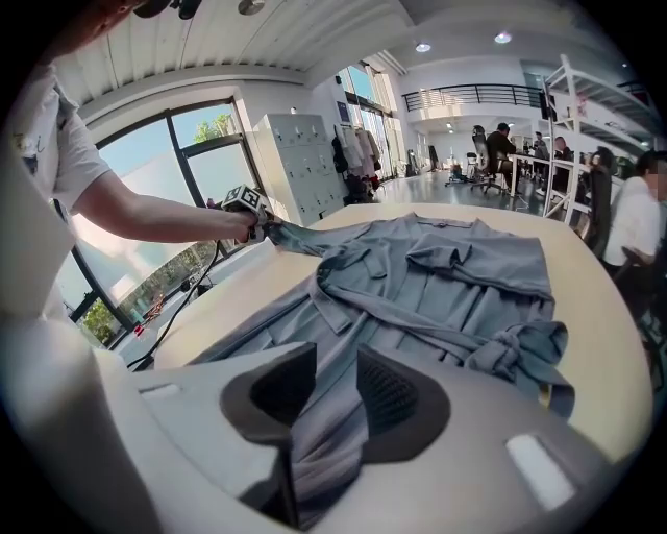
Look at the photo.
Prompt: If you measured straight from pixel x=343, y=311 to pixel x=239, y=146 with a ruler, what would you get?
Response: 267.4 centimeters.

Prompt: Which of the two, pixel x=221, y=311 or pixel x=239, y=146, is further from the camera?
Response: Pixel x=239, y=146.

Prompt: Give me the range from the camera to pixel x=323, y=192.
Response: 211.5 centimeters.

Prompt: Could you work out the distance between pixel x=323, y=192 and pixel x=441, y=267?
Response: 219.7 centimeters.

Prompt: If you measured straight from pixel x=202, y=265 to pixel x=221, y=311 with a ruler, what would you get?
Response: 209.9 centimeters.

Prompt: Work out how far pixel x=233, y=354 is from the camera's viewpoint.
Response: 20.5 centimeters.

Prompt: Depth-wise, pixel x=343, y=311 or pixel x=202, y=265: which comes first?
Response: Pixel x=343, y=311.

